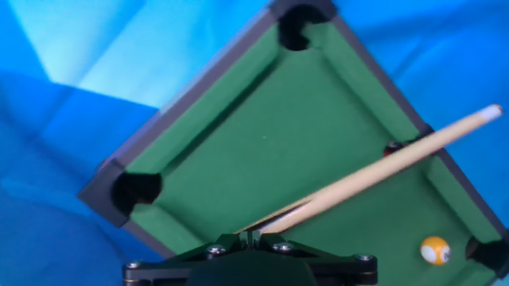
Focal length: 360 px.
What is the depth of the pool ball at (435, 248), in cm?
33.4
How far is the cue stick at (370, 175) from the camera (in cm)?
30.3
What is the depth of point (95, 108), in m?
0.313
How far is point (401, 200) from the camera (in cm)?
33.6
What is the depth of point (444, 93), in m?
0.379
